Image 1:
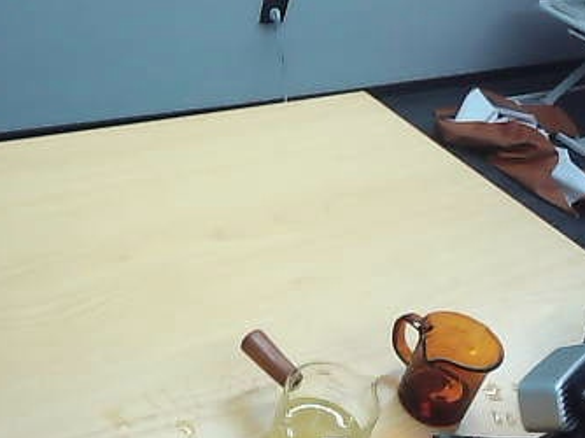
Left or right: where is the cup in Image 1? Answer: right
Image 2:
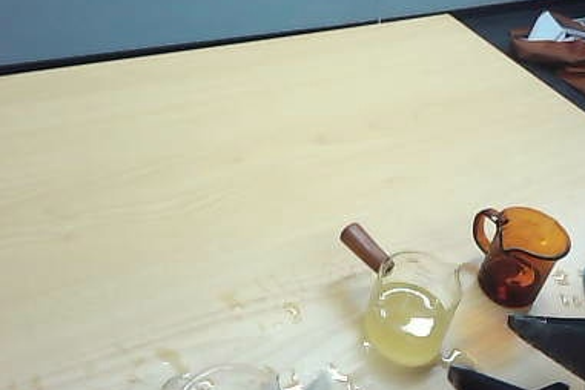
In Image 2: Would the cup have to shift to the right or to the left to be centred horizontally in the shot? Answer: left
